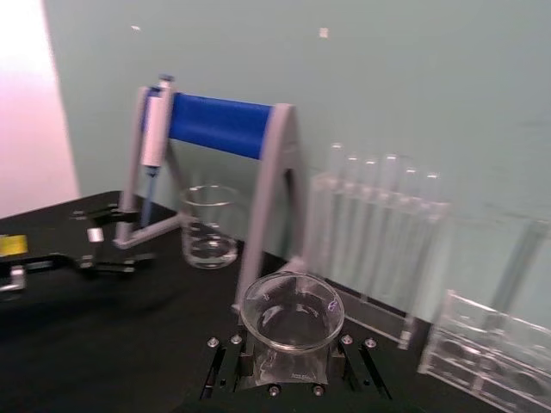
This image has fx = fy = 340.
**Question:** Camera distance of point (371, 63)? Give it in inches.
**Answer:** 16.3

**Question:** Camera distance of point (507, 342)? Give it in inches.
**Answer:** 15.5

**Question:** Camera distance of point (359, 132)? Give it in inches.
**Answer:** 17.6

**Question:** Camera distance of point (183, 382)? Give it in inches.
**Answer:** 14.1

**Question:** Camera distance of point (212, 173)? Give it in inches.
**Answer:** 25.9

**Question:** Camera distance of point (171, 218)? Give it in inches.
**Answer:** 27.0

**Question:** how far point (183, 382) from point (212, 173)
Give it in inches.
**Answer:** 15.5

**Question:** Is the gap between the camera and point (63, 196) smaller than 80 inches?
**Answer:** yep

